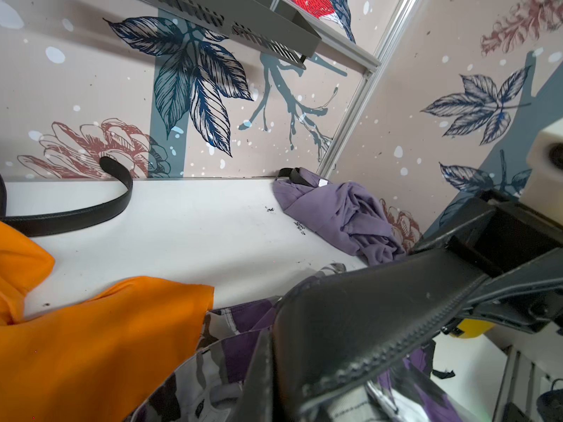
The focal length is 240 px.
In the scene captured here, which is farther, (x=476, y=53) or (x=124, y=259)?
(x=476, y=53)

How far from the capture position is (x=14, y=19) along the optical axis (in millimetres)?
337

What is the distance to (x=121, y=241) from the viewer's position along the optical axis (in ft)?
1.320

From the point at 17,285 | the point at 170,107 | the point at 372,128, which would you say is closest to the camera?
the point at 17,285

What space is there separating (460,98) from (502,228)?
590 mm

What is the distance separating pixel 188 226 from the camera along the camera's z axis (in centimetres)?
49.0

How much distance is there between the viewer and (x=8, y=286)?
0.848 feet

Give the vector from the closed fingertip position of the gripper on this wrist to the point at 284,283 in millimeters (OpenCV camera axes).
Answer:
(8, 86, 381)

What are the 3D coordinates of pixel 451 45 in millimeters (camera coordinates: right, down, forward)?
(453, -415, 636)

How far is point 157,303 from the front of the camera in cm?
34.0

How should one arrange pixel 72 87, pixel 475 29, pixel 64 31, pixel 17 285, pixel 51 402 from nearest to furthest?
pixel 51 402 → pixel 17 285 → pixel 64 31 → pixel 72 87 → pixel 475 29

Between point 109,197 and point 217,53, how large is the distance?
0.373 m

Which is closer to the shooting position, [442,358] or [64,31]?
[64,31]

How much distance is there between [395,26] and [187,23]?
633 mm

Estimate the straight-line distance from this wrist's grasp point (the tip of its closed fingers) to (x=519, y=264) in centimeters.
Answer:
21.4

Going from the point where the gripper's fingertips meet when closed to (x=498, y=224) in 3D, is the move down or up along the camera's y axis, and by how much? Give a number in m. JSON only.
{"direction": "up", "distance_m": 0.038}

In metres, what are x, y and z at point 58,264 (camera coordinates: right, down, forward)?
(-0.321, 0.072, 0.334)

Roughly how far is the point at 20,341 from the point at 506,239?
42.5 centimetres

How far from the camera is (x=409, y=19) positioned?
716 millimetres

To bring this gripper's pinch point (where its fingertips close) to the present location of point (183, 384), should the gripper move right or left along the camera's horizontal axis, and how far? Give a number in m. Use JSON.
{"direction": "left", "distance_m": 0.088}

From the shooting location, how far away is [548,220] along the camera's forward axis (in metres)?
0.188

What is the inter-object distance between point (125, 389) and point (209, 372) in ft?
0.338

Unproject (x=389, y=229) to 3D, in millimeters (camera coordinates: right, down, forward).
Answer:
(282, 44, 631)

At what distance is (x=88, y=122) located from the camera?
0.460 m

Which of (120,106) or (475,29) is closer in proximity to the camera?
(120,106)

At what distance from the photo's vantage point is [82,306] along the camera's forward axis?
0.905 ft

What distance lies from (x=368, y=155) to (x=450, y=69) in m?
0.308
